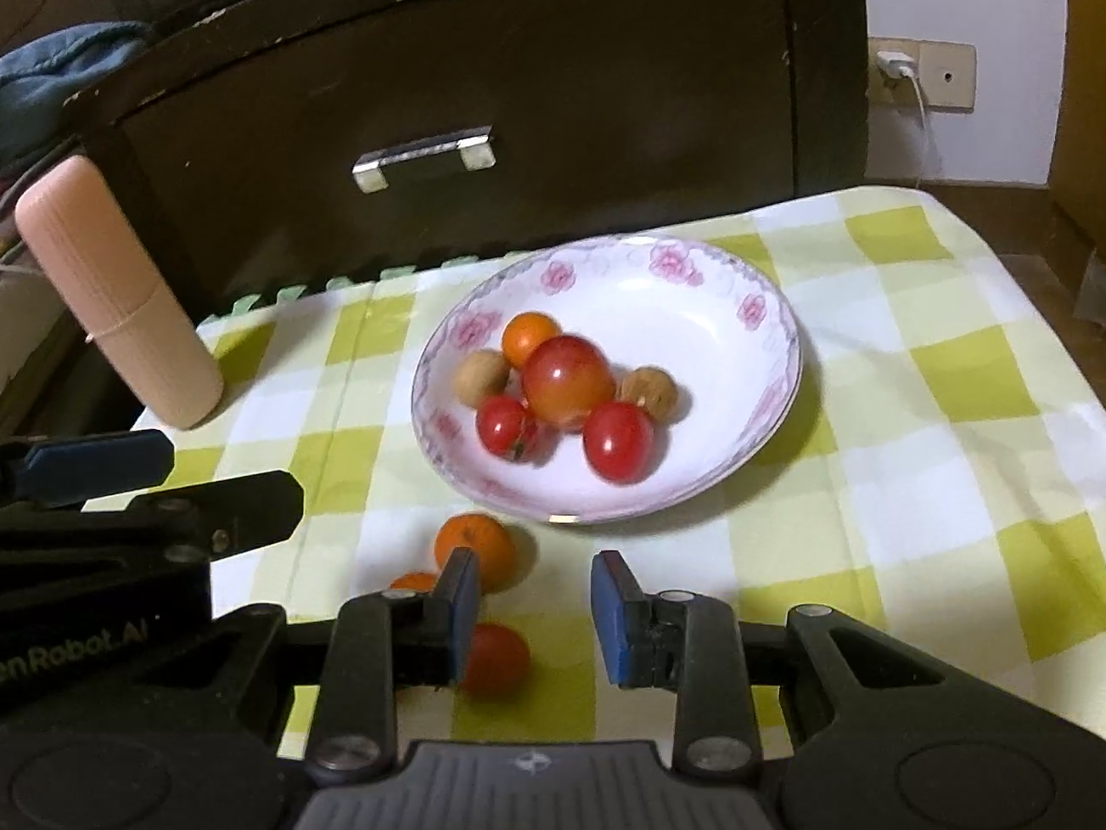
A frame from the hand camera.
If the two vertical halves of the frame changed places, would the part of the cloth @ (x=948, y=486) be found to the left of the centre line?
Answer: yes
Is the cloth @ (x=948, y=486)'s pixel x-coordinate less than half the image width?
Answer: no
